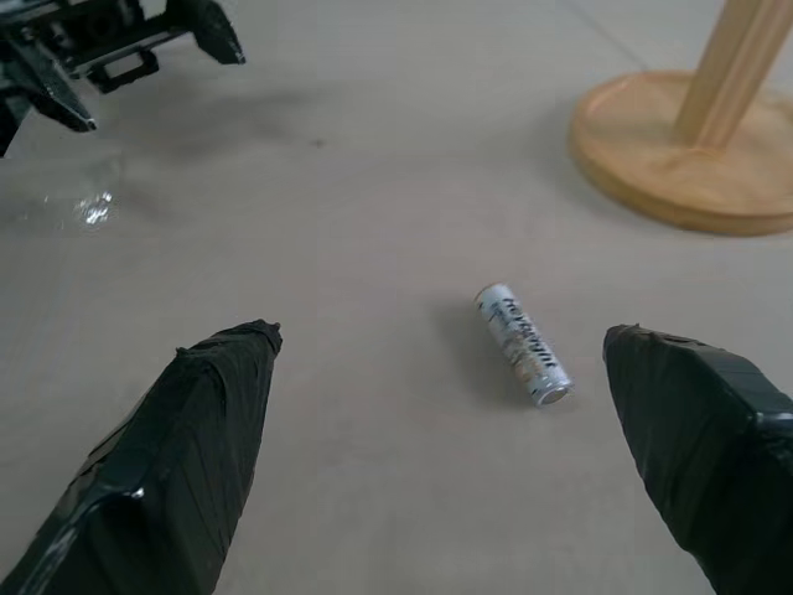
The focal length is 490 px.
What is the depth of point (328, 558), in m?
0.134
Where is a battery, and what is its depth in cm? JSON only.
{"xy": [535, 365], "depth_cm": 16.5}
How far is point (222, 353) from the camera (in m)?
0.080
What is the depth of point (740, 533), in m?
0.062
